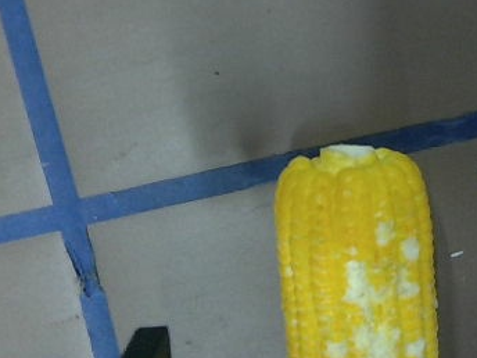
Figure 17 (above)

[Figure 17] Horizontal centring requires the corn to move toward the left.
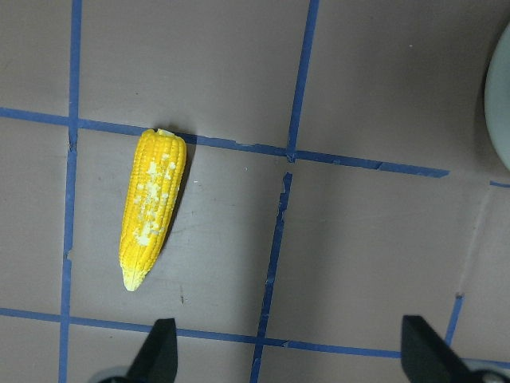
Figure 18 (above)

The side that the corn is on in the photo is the left.
